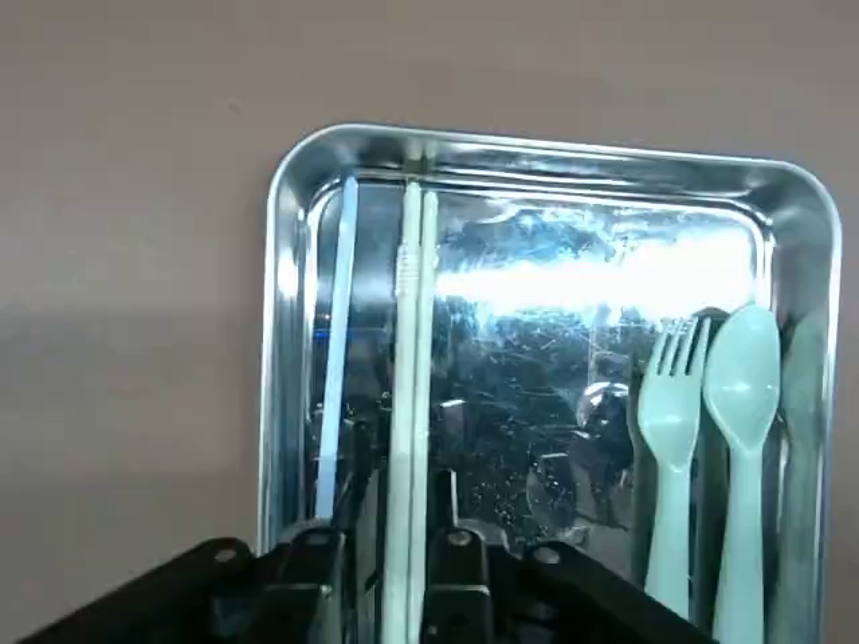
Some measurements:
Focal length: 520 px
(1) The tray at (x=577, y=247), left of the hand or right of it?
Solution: The tray at (x=577, y=247)? right.
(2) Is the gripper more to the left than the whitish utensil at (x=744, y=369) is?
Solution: yes
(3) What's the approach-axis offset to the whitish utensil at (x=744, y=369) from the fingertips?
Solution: 3.9 cm ahead.
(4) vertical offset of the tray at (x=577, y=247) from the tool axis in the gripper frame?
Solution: It's 7.6 cm up in the gripper's frame.
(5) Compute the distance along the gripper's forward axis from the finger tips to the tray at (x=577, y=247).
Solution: Roughly 4.9 cm ahead of the tips.
